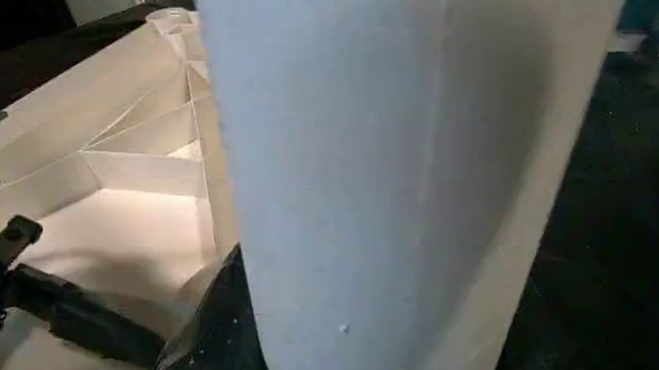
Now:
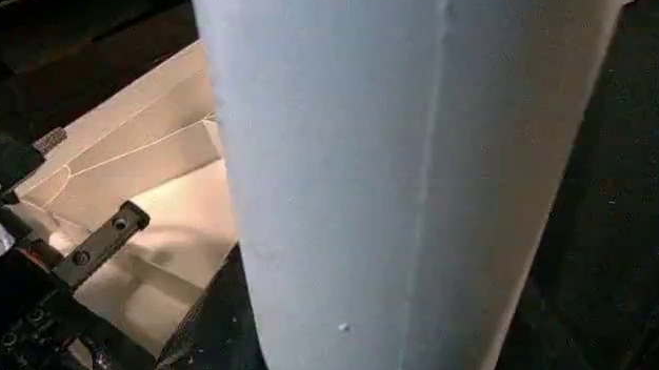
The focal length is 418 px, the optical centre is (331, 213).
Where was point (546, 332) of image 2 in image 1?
on the gripper
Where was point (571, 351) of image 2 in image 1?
on the gripper
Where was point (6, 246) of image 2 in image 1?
out of view
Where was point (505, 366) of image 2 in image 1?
on the gripper
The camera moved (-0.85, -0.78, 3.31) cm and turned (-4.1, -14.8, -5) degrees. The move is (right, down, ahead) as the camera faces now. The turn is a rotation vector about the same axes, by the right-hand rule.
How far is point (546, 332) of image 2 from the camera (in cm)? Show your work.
Match in image 1: it moves with the camera, so can't triangulate
Depth by eye ~ 7.0 cm
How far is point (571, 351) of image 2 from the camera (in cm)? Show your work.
Match in image 1: it moves with the camera, so can't triangulate
Depth by eye ~ 6.6 cm
